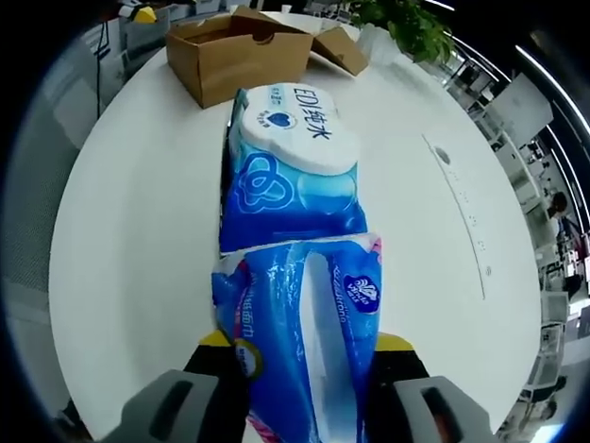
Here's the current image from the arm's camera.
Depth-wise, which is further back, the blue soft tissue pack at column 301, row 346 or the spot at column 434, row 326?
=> The spot at column 434, row 326 is farther.
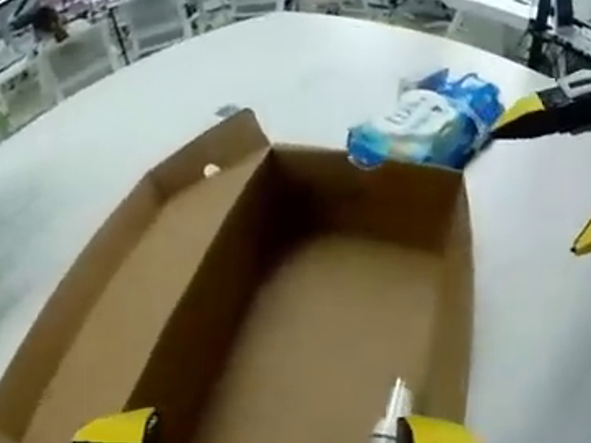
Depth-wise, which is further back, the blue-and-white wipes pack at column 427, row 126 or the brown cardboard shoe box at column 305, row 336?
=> The blue-and-white wipes pack is farther.
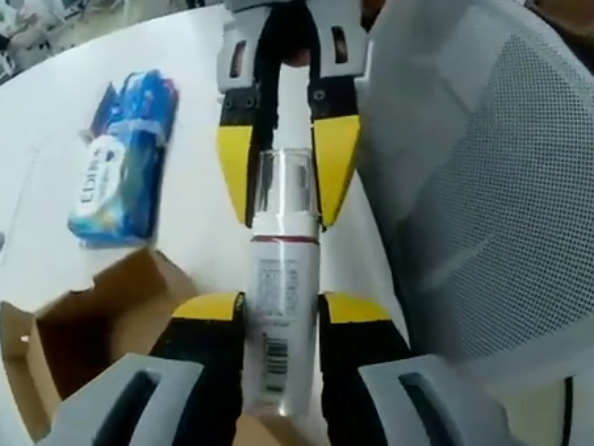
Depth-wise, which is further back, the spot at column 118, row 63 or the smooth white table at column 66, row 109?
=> The spot at column 118, row 63 is farther.
